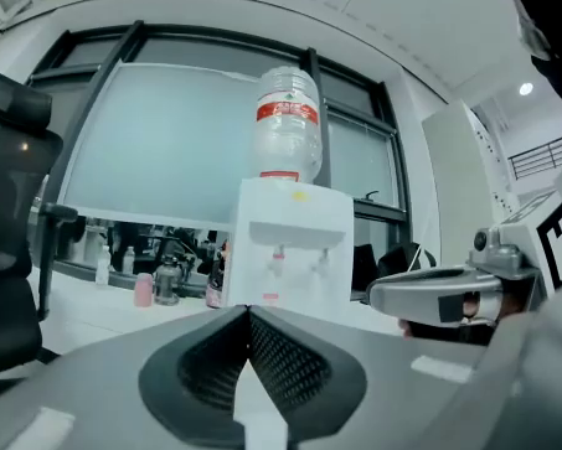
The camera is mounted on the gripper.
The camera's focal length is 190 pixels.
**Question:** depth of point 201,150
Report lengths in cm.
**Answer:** 103.5

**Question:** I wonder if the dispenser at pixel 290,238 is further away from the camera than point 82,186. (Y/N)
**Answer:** N

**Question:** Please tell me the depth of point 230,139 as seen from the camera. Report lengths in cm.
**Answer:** 111.1

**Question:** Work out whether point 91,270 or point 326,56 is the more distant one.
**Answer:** point 326,56

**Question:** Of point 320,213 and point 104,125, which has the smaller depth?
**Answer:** point 320,213

